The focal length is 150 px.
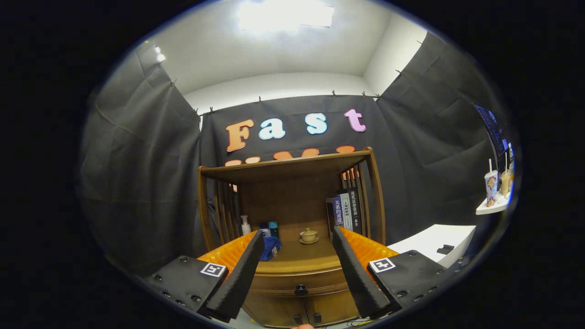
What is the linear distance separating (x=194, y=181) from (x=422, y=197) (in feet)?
6.971

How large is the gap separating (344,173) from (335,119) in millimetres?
1242

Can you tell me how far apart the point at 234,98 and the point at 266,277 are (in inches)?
101.31

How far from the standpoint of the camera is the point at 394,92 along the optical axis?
4.267 feet

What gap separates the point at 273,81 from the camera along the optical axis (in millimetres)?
2170

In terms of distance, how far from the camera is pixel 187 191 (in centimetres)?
102.7

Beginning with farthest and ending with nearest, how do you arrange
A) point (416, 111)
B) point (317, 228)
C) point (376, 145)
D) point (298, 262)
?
1. point (376, 145)
2. point (416, 111)
3. point (317, 228)
4. point (298, 262)

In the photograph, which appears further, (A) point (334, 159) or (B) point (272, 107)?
(B) point (272, 107)

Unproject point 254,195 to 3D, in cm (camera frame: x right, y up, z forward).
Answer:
(-23.2, -16.3, 80.8)

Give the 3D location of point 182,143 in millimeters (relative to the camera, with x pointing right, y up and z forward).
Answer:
(-1064, 293, 1087)

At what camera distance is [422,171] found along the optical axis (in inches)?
39.83

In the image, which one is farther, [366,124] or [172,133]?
[366,124]

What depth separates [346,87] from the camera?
220.1cm

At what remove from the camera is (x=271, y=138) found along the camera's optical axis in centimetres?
165.8

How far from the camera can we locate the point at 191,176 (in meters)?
1.143

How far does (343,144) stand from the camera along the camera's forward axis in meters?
1.637

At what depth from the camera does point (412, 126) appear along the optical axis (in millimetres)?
1131

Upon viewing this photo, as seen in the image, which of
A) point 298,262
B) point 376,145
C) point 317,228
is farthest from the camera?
point 376,145

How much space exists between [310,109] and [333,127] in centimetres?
41.3

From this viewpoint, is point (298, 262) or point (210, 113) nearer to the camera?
point (298, 262)

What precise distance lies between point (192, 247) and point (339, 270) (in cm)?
113.4

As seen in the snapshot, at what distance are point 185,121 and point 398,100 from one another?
2.384 meters

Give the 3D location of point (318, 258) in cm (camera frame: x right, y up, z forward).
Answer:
(8.7, -38.9, 48.0)
